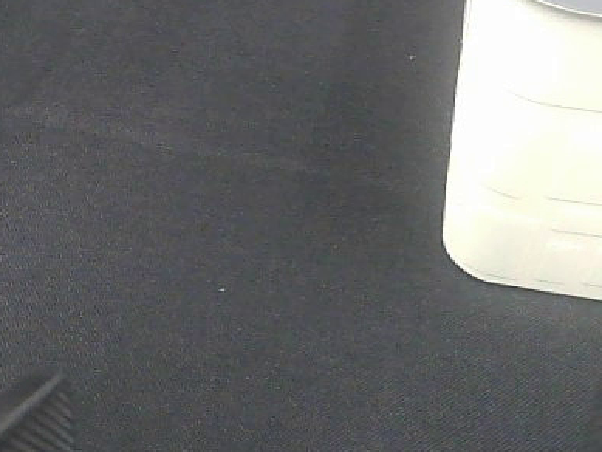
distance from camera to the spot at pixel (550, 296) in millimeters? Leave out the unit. 427
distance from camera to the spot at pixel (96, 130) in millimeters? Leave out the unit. 501
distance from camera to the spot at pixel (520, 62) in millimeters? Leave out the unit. 301
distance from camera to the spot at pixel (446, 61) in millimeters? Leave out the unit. 556
